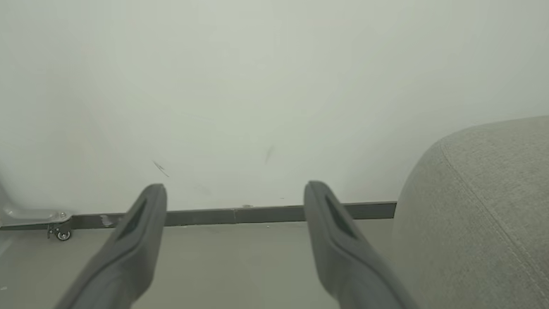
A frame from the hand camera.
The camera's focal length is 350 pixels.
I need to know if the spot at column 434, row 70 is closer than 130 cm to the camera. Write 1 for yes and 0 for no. 1
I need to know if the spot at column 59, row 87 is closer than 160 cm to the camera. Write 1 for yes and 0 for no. 1
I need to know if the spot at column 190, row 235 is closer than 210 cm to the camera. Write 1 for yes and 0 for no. 1
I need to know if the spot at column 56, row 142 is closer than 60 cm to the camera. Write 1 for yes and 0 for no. 0
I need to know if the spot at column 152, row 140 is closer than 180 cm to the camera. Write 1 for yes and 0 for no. 1
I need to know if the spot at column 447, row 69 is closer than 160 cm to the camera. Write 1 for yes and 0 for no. 1
